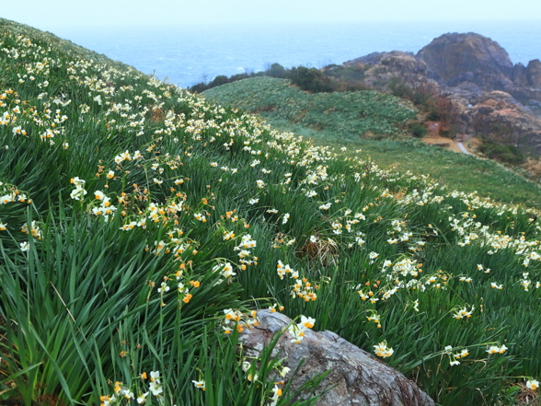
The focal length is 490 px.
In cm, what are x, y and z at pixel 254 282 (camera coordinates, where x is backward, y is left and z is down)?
(-323, 12, 51)

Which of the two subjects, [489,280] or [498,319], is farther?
[489,280]

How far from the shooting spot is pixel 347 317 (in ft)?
10.0

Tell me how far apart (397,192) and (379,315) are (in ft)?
23.7

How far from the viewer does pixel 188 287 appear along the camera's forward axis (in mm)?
2524

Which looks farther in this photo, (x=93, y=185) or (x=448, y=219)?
(x=448, y=219)

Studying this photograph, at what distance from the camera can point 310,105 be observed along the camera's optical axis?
3675cm

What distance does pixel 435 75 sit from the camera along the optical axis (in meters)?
76.6

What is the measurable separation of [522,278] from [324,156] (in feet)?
15.2

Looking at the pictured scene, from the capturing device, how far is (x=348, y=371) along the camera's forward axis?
2.42m

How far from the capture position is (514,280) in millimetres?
5570

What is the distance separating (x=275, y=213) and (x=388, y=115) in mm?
31593

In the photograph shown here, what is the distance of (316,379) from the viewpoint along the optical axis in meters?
2.16

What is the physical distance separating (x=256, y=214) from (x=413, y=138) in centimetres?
2898

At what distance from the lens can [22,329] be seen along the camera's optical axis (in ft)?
6.02

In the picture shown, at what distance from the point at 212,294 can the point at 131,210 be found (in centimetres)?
102

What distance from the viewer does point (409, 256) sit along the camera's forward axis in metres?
5.67

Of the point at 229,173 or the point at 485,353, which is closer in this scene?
the point at 485,353

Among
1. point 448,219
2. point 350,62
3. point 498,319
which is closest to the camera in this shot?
point 498,319

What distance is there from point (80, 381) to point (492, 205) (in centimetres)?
1085

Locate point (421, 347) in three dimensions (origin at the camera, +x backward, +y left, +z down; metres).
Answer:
(-2.97, -0.82, 0.80)

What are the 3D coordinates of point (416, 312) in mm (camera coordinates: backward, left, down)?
(-3309, -889, 674)

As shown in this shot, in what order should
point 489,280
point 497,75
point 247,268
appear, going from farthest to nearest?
point 497,75 > point 489,280 > point 247,268
